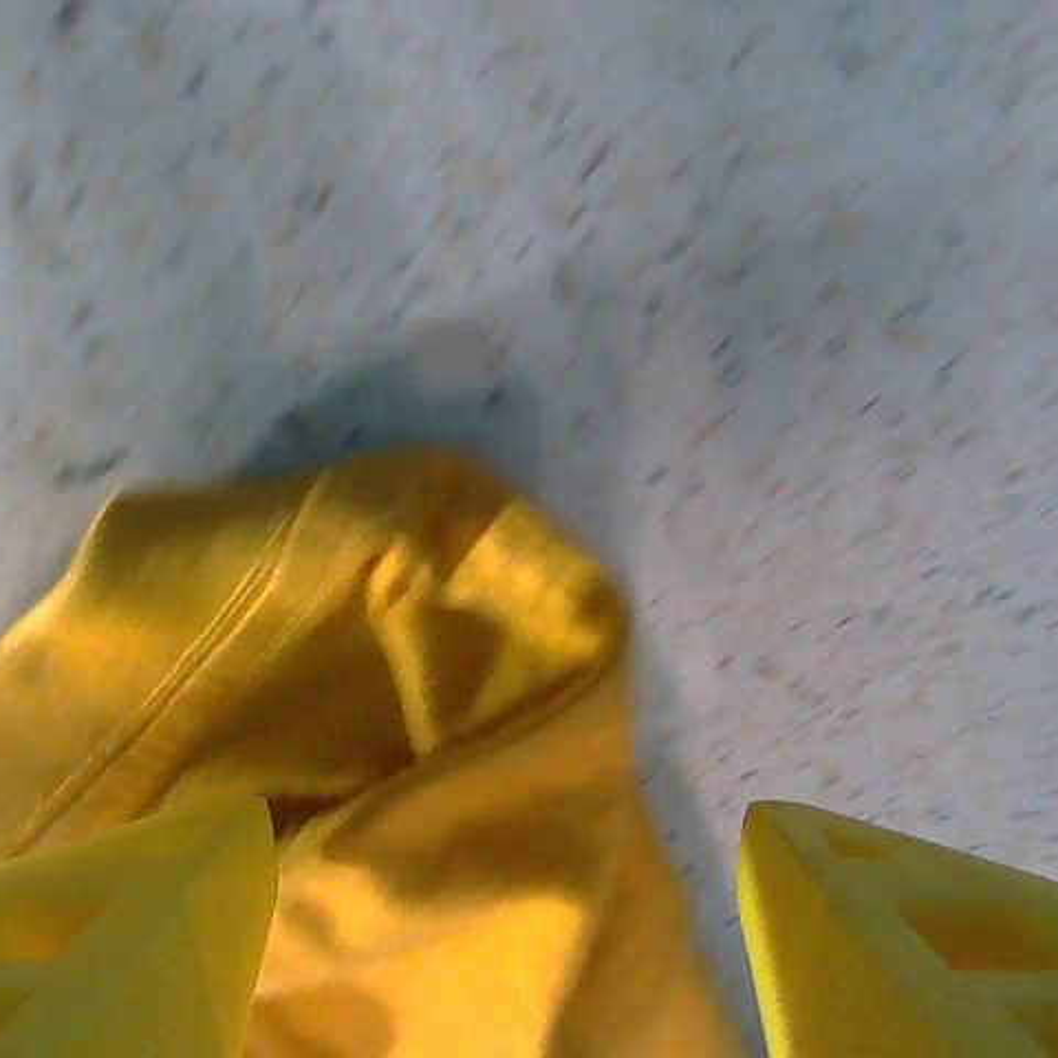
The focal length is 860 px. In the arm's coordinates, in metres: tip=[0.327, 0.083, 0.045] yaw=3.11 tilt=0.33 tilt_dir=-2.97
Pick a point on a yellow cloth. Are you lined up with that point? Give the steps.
Yellow cloth: pixel (369, 644)
Spot straight below the gripper: (464, 751)
Offset right in the picture ~ -0.009 m
Offset up in the picture ~ 0.011 m
Picture right, in the arm's axes = (cos(yaw), sin(yaw)) = (cos(3.11), sin(3.11)) = (-1.000, 0.032)
Picture up, in the arm's axes = (-sin(yaw), cos(yaw)) = (-0.032, -1.000)
Move = offset right * picture right + offset up * picture up = -0.009 * (-1.000, 0.032) + 0.011 * (-0.032, -1.000) = (0.009, -0.011) m
Goal = tip + move = (0.327, 0.083) + (0.009, -0.011) = (0.336, 0.072) m
Distance to move = sqrt(0.009**2 + (-0.011)**2) = 0.014 m
Lined up (within 0.02 m)? 0.014 < 0.02, so yes
